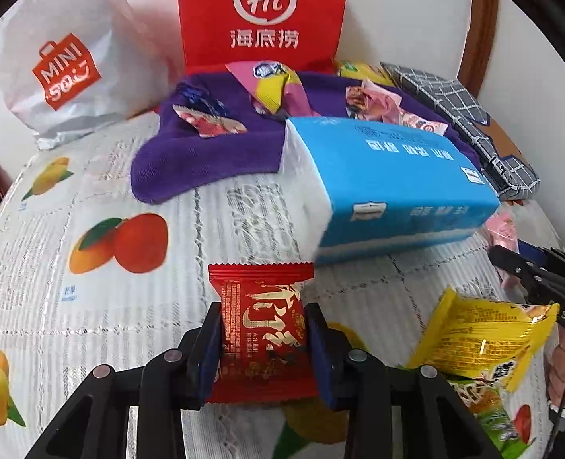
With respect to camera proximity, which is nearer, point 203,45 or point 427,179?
point 427,179

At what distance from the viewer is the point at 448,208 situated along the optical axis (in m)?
0.12

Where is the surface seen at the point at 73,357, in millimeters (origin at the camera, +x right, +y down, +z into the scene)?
(-123, 73, 89)

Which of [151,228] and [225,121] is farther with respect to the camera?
[225,121]

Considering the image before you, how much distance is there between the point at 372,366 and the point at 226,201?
0.14 m

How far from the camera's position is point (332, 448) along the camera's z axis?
0.08 m

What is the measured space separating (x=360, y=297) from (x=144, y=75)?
35.5 cm

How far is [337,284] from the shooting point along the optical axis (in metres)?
0.14

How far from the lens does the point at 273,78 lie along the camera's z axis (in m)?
0.22

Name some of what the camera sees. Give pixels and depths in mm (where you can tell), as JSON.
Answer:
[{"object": "green packet", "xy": [488, 409]}, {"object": "white Miniso bag", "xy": [66, 70]}, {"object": "fruit-print tablecloth", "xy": [70, 289], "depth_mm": 115}, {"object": "yellow snack bag", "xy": [480, 337]}, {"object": "red snack packet", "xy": [263, 329], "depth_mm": 97}, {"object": "red paper bag", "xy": [263, 19]}]

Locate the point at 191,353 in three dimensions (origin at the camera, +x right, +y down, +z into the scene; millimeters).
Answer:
(-31, 42, 73)

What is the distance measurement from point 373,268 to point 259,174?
4.52 inches

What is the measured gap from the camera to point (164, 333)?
0.364 feet

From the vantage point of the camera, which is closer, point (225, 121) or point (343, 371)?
point (343, 371)

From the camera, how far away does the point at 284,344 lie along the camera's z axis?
0.09m

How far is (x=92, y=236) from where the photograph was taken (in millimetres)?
144

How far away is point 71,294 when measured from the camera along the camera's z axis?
113mm

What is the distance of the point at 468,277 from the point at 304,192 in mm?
151
